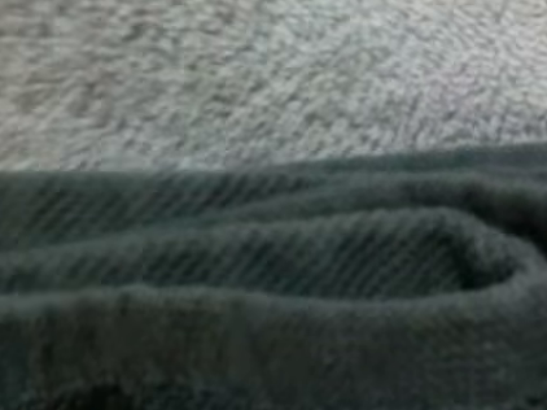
Query: Depth ordering question: the point at 66,7 in front of the point at 266,404 relative to the camera?
Result: no
Query: Estimate the distance from the camera to the towel at 309,331.
Result: Maybe 88 mm.
Query: Along the viewing direction, how far away is the point at 101,46?
Result: 139 mm, roughly.
Query: I need to know: is the point at 65,5 nearer the camera than the point at 222,363 is?
Result: no
Query: Is the point at 325,91 farther from the camera than the point at 320,222?
Result: yes
